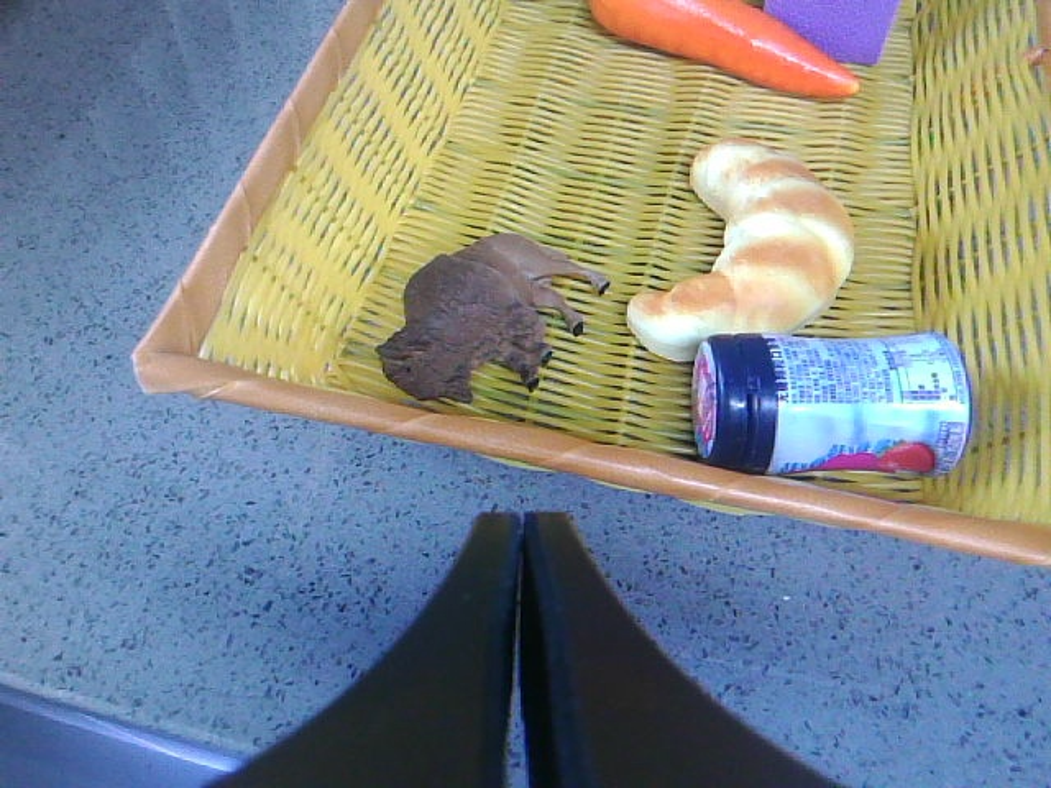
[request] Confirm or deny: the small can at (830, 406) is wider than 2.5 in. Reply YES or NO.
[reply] NO.
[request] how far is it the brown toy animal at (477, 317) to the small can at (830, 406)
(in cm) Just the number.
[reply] 12.1
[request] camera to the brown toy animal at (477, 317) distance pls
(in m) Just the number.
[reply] 0.287
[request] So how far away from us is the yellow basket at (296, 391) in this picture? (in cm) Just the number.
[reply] 22.2
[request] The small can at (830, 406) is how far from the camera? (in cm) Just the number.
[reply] 25.5
